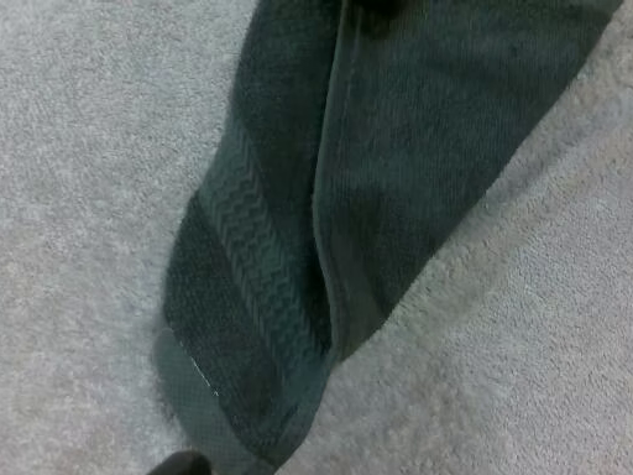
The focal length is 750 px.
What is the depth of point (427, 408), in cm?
31.7
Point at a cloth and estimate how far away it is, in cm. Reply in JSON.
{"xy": [373, 124], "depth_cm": 33.7}
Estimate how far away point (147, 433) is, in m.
0.296
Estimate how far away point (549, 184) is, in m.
0.356
